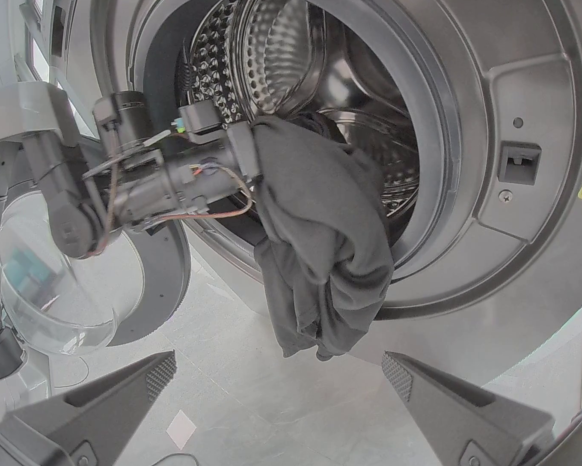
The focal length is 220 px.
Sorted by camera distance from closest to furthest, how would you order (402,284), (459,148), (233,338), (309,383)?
(459,148) < (402,284) < (309,383) < (233,338)

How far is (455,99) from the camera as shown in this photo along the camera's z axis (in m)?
0.09

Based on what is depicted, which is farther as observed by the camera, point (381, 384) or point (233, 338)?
point (233, 338)

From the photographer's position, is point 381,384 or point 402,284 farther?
point 381,384

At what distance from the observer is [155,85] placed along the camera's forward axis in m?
0.18

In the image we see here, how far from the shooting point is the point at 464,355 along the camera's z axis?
0.24m

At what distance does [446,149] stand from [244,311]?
67.9cm

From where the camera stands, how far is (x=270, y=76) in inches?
16.17

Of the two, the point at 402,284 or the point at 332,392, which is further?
the point at 332,392

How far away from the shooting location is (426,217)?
146 millimetres

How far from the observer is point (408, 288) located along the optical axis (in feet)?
0.70

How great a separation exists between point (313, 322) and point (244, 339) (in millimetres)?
417

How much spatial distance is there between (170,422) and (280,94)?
887mm

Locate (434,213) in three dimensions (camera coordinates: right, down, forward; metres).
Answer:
(0.100, -0.014, 0.140)

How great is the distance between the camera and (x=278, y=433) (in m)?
0.38

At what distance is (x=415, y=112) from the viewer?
10.2 cm

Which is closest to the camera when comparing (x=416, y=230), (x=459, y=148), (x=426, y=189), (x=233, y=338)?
(x=459, y=148)

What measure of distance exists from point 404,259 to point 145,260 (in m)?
0.38

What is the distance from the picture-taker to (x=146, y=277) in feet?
1.12

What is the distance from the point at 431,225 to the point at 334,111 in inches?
13.38

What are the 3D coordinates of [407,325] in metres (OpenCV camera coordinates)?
(0.152, 0.116, 0.255)

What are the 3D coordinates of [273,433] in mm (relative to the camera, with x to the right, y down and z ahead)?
(-31, 442, 381)

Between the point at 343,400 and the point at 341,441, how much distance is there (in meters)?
0.09
